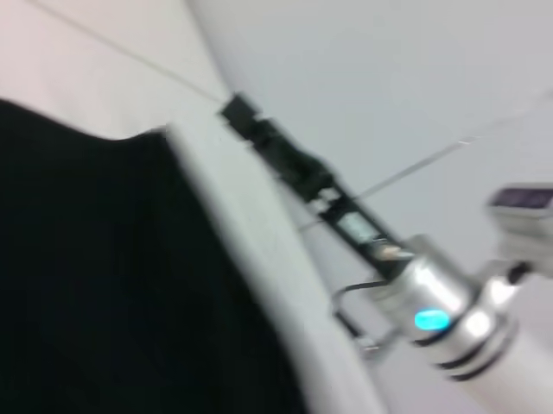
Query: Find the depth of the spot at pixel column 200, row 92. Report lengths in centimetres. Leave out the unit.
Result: 60.5
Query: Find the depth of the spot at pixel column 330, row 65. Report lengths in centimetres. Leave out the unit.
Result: 64.1
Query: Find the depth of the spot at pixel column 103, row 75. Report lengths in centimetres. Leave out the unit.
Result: 40.9
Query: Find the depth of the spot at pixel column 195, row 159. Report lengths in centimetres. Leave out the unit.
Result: 49.2
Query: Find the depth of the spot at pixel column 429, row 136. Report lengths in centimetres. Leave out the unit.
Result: 60.8
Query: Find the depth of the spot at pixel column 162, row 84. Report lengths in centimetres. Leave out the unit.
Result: 50.8
